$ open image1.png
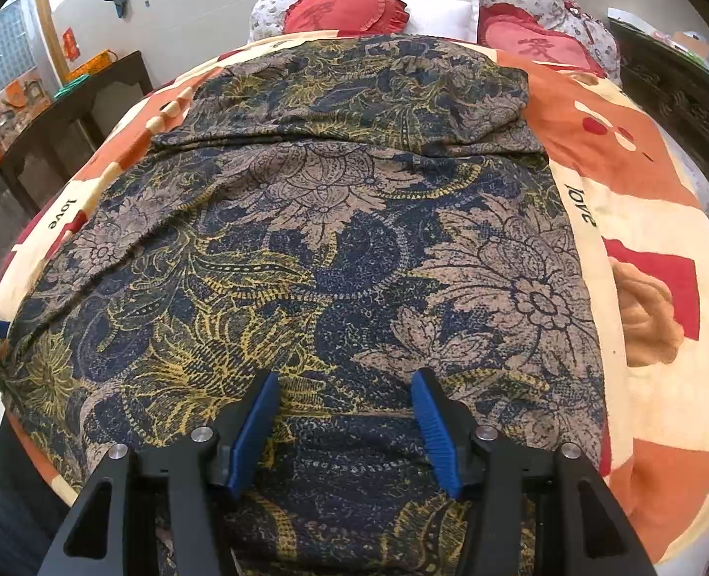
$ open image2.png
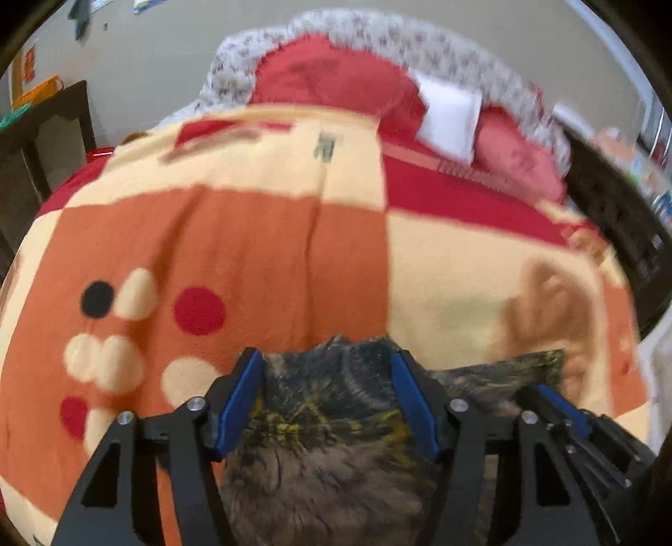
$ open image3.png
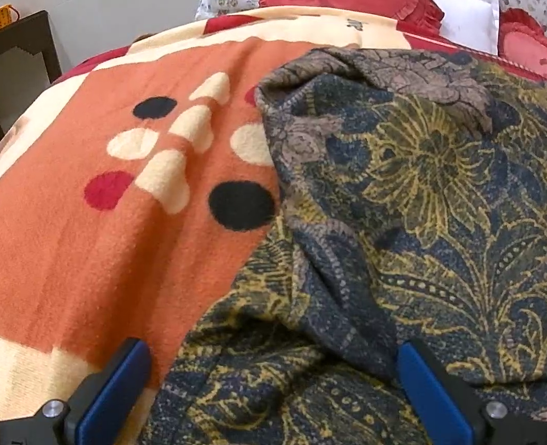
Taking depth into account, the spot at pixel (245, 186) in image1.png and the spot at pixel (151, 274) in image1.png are 91 millimeters apart.
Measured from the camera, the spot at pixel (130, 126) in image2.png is 850 millimeters away.
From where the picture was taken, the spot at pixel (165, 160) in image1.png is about 261 millimeters away.
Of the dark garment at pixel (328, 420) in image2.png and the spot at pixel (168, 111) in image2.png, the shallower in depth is the dark garment at pixel (328, 420) in image2.png.
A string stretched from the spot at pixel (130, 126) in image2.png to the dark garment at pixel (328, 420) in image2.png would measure 1538 millimeters.
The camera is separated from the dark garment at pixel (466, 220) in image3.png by 136 millimeters.
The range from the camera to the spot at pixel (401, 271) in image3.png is 120 millimeters.
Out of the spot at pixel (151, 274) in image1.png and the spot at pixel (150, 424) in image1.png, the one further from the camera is the spot at pixel (151, 274) in image1.png.
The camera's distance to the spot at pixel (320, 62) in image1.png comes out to 308 millimeters.
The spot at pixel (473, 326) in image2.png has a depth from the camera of 148 millimeters.
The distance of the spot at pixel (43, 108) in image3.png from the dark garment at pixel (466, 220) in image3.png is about 370 millimeters.
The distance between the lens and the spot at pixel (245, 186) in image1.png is 201 millimeters.
